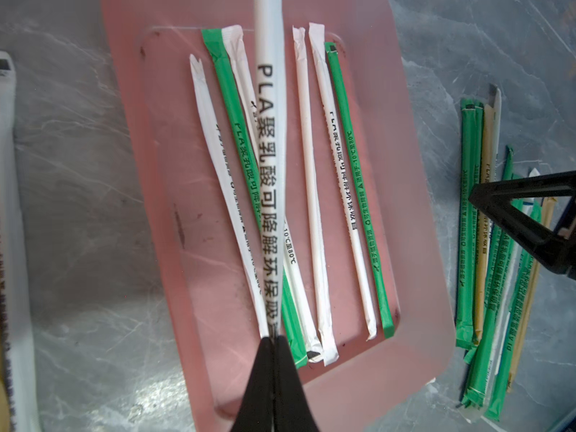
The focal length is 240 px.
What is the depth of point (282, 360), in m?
0.08
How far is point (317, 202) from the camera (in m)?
0.19
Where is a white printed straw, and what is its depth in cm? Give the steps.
Pixel: (317, 35)
Edge pixels: (315, 23), (370, 338)
Size in pixels = sqrt((370 - 315)**2 + (338 - 23)**2) = 320 px
Physical size ~ 24.3 cm
Depth = focal length * physical size / size in pixels = 240 * 24.3 / 320 = 18.2 cm
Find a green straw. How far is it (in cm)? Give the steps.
Pixel: (341, 95)
Edge pixels: (330, 42), (390, 337)
Size in pixels = sqrt((390 - 330)**2 + (337 - 42)**2) = 301 px
Physical size ~ 23.8 cm
Depth = focal length * physical size / size in pixels = 240 * 23.8 / 301 = 19.0 cm
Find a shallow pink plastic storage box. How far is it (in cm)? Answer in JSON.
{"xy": [382, 369], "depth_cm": 18.6}
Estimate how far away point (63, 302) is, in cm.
13.4
